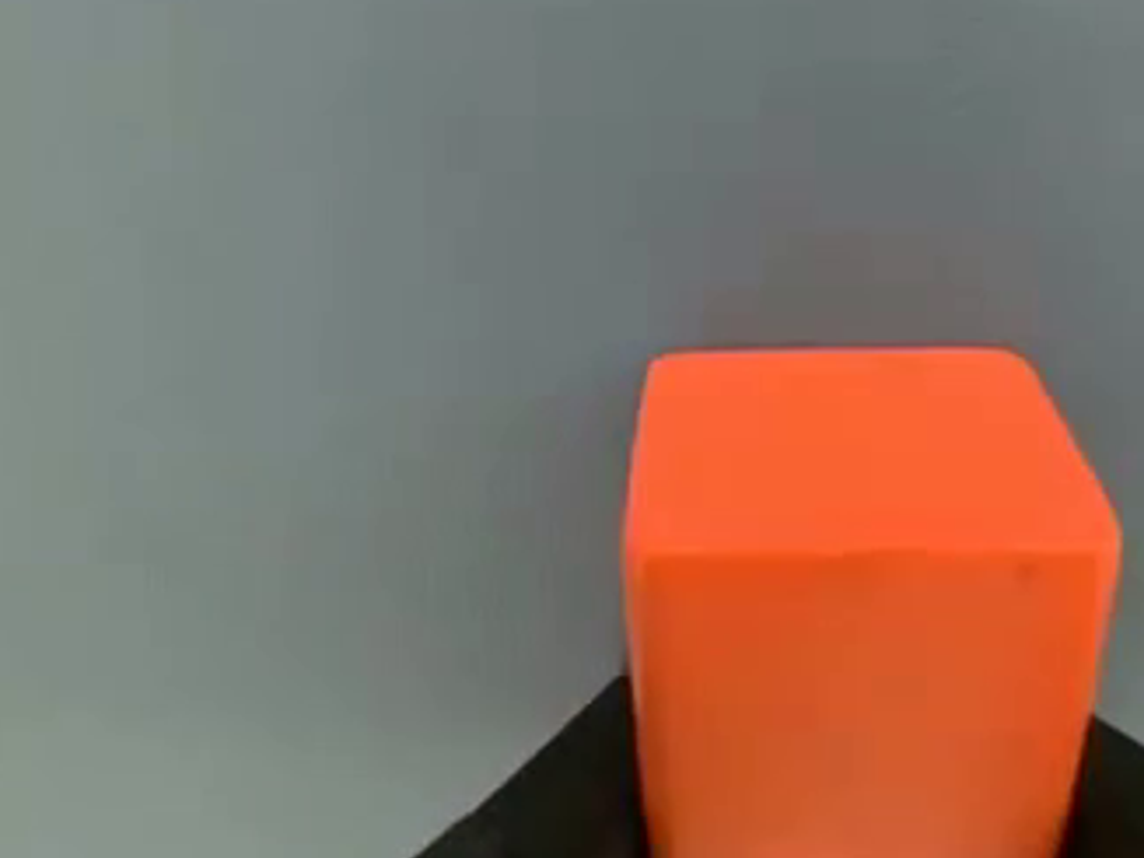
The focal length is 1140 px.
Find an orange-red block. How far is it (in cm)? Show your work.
Location: (869, 520)
Opposite edges: (641, 740), (1082, 740)
Size in the image = 1082 - 641 = 441 px
Real size ≈ 2.9 cm
Depth = focal length · real size / size in the image = 1140 · 2.9 / 441 = 7.5 cm
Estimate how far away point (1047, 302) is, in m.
0.094
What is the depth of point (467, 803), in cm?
12.6
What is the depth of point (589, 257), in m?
0.093
